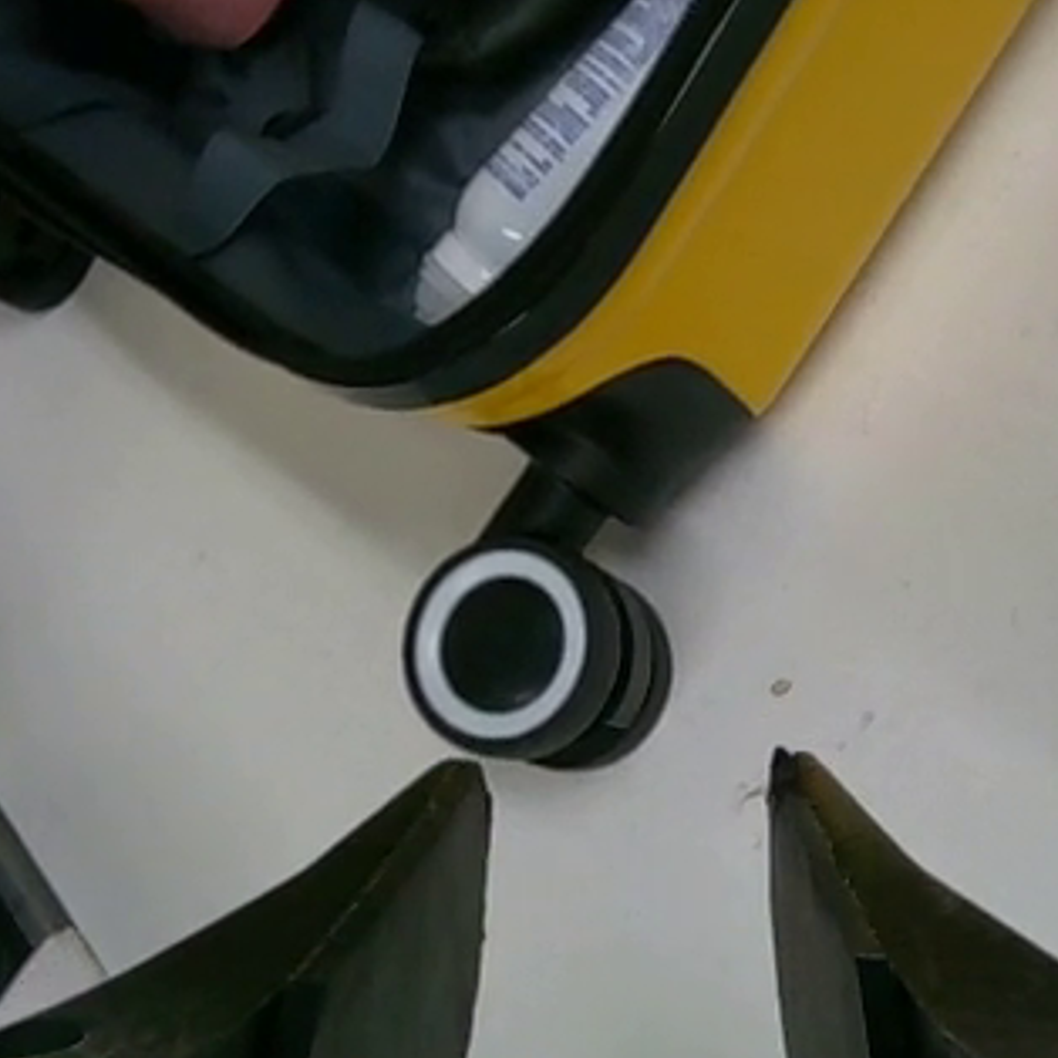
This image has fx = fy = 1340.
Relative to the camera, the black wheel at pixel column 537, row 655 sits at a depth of 31 cm.
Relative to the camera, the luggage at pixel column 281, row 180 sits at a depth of 34 cm.
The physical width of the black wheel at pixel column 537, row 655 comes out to 7 cm.
